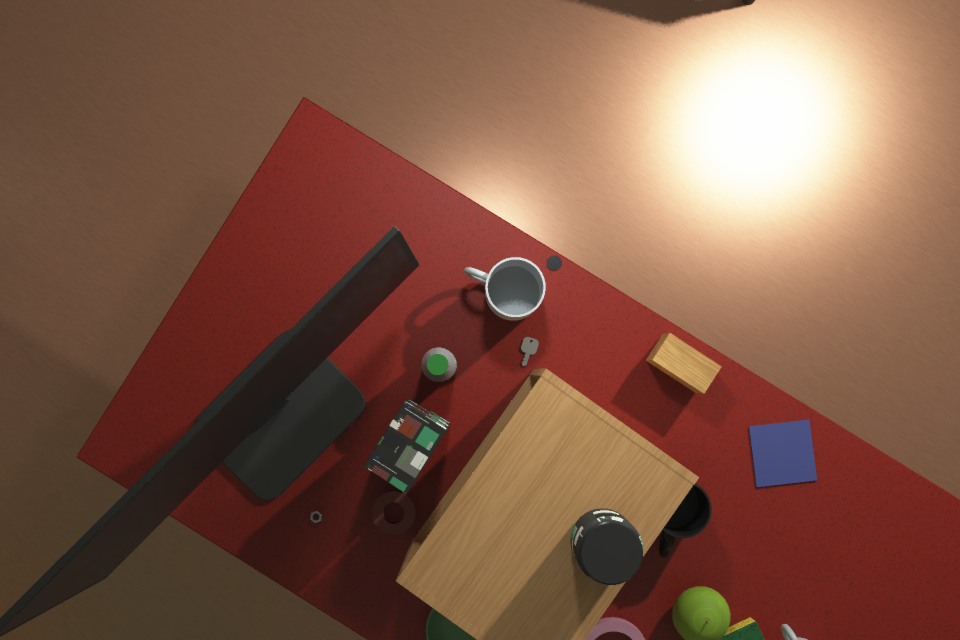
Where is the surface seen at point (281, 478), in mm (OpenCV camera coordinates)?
(-295, 235, 1640)

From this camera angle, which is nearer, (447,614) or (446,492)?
(447,614)

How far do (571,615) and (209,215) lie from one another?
4.300 ft

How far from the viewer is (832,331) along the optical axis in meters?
2.284

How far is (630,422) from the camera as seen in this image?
1654 mm

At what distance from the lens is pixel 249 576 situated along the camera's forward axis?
2.261 metres

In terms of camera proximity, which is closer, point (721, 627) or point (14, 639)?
point (721, 627)

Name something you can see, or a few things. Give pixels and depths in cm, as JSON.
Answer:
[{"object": "jar", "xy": [606, 546], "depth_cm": 123.2}, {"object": "tile", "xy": [782, 453], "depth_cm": 164.8}]

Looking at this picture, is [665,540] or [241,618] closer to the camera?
[665,540]

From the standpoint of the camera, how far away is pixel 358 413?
5.395 feet

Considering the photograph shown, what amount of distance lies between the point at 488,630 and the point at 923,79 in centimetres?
160.3

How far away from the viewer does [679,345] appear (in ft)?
5.230

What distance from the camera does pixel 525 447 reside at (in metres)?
1.335

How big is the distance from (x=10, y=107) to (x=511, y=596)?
63.43 inches

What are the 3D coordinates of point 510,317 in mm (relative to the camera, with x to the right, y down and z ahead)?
(44, -4, 1577)

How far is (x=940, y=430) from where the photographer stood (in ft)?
7.461

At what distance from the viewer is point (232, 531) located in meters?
1.646

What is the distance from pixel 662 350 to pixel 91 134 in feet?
4.452
